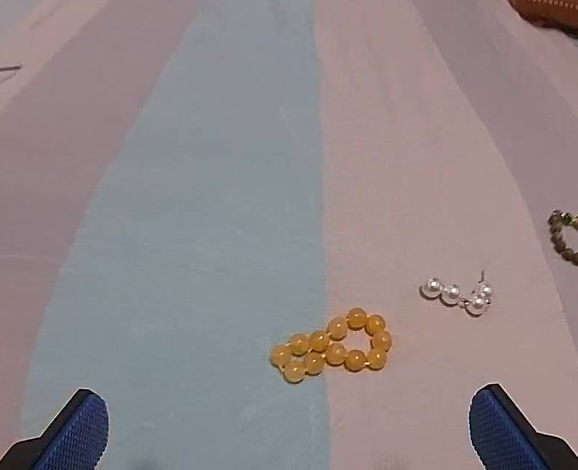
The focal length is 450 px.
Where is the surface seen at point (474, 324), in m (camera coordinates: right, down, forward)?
(0.101, 0.047, 0.227)

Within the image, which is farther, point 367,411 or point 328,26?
point 328,26

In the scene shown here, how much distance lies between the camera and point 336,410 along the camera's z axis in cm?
19.4

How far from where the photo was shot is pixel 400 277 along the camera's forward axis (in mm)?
246

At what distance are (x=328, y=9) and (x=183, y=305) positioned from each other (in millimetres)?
455

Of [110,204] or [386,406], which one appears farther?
[110,204]

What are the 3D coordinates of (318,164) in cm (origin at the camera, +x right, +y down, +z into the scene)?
(2.0, -4.8, 30.9)

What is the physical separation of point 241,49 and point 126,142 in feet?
0.590

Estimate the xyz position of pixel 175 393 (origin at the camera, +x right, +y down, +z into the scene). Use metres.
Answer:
(-0.052, 0.072, 0.194)

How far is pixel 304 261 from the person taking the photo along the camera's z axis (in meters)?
0.250

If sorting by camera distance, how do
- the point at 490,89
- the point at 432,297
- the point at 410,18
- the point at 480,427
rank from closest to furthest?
the point at 480,427 → the point at 432,297 → the point at 490,89 → the point at 410,18

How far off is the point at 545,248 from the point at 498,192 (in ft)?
0.186

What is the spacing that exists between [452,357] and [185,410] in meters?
0.134

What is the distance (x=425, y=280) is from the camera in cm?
24.5

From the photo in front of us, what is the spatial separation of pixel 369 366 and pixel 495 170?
202 mm

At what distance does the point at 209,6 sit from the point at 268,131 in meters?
0.297

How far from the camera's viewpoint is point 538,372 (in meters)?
0.208

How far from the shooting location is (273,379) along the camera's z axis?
0.663ft

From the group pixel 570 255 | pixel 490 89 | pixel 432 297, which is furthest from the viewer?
pixel 490 89

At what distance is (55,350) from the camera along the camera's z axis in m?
0.202

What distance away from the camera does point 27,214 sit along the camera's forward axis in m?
0.265

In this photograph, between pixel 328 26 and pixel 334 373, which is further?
pixel 328 26

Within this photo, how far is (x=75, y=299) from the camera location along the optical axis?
0.733 feet
